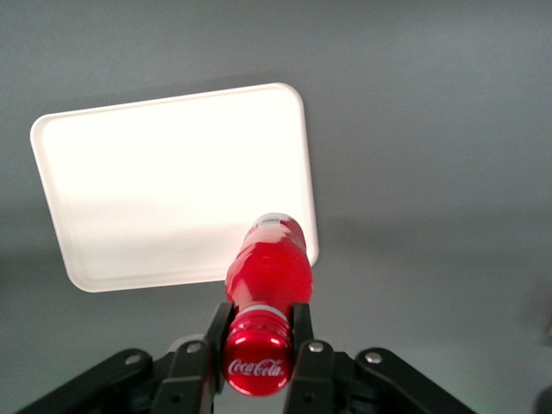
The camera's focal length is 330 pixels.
Any tray in view? Reply YES or NO.

YES

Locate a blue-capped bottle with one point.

blue-capped bottle not visible

camera to the spot at pixel (176,181) distance pls
[centimeters]

46.5cm

So how far away from us is the spot at pixel (62,109) in this picture (centimeters)?

44.8cm

